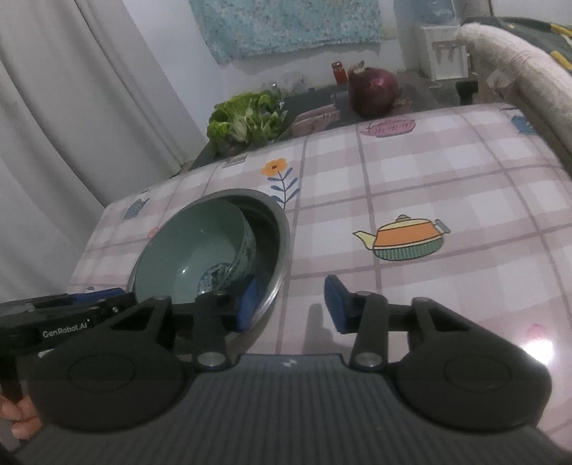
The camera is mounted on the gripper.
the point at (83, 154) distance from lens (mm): 1033
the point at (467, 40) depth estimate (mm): 367
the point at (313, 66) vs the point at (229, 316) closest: point at (229, 316)
